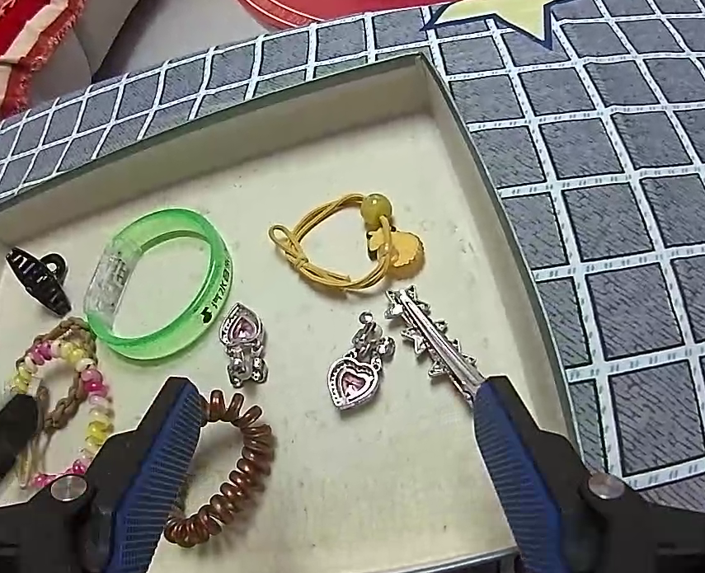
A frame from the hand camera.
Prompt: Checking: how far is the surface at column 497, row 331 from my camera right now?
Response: It's about 185 millimetres away.

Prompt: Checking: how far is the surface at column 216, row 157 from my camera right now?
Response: It's about 255 millimetres away.

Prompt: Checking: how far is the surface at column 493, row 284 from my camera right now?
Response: It's about 194 millimetres away.

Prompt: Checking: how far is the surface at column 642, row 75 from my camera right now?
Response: It's about 231 millimetres away.

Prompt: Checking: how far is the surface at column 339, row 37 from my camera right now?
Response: It's about 309 millimetres away.

